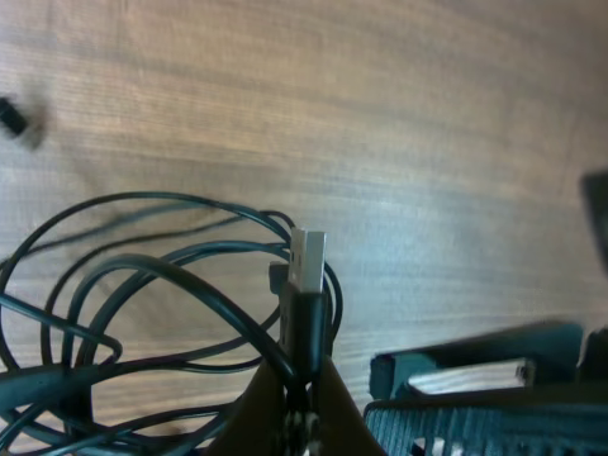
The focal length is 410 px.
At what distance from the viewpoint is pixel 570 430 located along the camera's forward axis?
0.098m

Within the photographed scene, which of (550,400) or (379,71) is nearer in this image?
(550,400)

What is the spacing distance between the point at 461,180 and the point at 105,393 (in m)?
0.332

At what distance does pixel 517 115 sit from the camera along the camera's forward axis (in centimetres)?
39.9

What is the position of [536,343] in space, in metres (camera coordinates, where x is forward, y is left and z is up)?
(0.153, -0.087, -0.043)

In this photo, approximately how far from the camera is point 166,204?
26.8 cm

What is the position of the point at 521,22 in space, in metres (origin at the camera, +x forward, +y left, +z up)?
(0.388, -0.206, 0.195)

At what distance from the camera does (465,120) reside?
1.217 feet

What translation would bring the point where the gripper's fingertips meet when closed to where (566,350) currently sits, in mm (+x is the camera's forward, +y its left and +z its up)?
(57, -100, -12)

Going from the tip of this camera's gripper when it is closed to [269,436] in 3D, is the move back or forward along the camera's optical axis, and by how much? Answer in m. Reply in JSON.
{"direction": "back", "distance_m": 0.036}

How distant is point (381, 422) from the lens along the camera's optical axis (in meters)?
0.116

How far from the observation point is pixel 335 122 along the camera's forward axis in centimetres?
31.4

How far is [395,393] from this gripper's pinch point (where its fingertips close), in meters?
0.081

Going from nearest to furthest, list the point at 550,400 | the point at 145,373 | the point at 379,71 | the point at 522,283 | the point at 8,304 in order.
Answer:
1. the point at 550,400
2. the point at 8,304
3. the point at 145,373
4. the point at 379,71
5. the point at 522,283

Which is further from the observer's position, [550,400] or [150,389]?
[150,389]

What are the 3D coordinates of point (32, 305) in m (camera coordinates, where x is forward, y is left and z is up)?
(0.241, 0.161, -0.046)

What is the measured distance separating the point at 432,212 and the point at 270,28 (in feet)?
0.664

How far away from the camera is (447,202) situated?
372 mm

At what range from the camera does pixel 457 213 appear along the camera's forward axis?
379mm

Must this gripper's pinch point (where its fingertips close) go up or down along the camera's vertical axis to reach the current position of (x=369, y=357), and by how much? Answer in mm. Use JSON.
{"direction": "down", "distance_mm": 78}

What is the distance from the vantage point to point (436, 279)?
0.377 metres

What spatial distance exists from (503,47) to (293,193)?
253 millimetres

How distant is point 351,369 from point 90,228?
230mm

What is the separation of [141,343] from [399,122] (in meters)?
0.258

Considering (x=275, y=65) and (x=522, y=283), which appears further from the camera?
(x=522, y=283)

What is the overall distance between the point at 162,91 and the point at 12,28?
83 mm

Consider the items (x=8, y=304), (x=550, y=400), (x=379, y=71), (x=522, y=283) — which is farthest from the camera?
(x=522, y=283)
